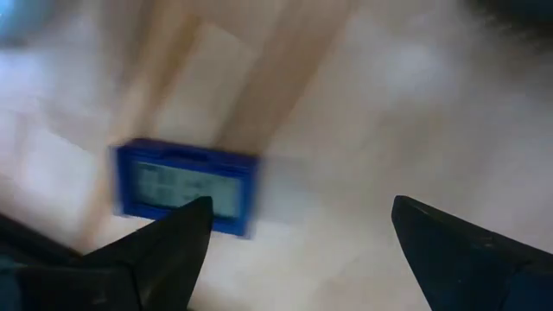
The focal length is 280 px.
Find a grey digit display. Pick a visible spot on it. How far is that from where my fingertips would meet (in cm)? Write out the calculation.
Where the fingertips would meet: pixel (305, 207), depth: about 11.0 cm
Grey digit display: pixel (169, 186), depth: about 12.1 cm
Forward = object depth - fingertip depth = 12.1 - 11.0 = 1.1 cm
Right of the fingertips: about -5.8 cm
Down from the fingertips: about -0.7 cm
Total distance = sqrt(forward^2 + right^2 + down^2) = sqrt(1.1^2 + (-5.8)^2 + (-0.7)^2) = 5.9 cm
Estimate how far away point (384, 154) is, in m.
0.117
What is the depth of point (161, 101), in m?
0.120
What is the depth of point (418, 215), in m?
0.089
